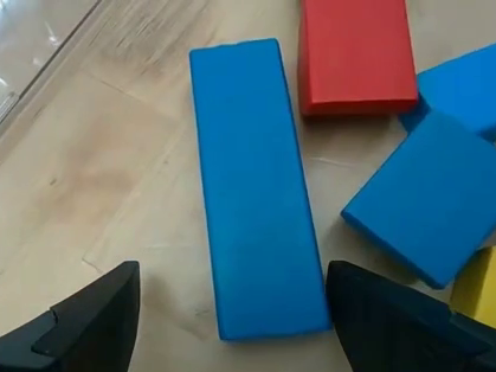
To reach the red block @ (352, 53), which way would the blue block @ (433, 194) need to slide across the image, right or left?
left
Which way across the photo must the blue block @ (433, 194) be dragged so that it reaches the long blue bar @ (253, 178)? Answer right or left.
left
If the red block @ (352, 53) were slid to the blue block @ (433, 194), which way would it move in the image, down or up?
down
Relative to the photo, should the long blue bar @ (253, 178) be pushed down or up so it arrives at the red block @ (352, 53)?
up
